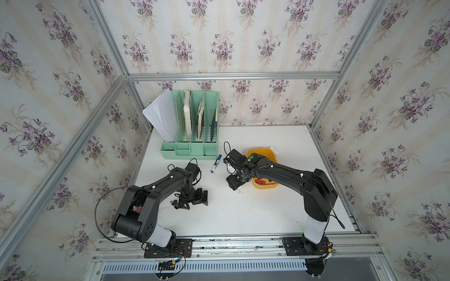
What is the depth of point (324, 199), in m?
0.491
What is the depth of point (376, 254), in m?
0.740
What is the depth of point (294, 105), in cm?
116.9
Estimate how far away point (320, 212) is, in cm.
47.1
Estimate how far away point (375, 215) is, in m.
0.781
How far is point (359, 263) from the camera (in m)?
0.722
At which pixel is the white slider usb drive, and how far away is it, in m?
(224, 209), 0.859 m
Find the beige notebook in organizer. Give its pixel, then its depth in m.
(201, 108), 1.030 m
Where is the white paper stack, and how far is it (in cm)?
(162, 113), 97.1 cm
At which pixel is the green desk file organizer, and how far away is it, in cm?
(197, 138), 115.0 cm
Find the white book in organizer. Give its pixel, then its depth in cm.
(187, 107), 94.5 cm
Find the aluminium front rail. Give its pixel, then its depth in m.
(359, 245), 0.769 m
